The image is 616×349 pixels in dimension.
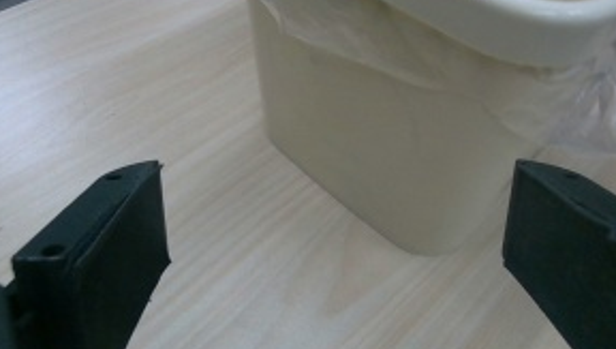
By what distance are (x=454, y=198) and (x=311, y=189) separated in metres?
0.09

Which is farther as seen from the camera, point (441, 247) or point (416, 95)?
point (441, 247)

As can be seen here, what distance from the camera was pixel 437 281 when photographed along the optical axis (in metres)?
0.23

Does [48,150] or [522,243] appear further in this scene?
[48,150]

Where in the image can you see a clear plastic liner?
[597, 97]

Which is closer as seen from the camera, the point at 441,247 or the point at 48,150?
the point at 441,247

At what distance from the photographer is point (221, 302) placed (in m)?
0.22

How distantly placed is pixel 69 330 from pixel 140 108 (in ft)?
0.83

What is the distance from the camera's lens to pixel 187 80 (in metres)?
0.32

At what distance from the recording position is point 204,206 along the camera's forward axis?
25.5 cm

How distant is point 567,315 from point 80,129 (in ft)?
0.93

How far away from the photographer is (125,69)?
0.32m

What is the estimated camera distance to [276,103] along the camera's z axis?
248 millimetres

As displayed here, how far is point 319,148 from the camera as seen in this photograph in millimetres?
240

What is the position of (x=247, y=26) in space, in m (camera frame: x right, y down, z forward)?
(-0.047, -0.115, 0.356)

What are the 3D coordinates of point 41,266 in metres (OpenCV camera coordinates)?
(-0.036, 0.012, 0.062)

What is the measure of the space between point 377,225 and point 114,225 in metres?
0.18

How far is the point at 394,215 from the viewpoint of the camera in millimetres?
226
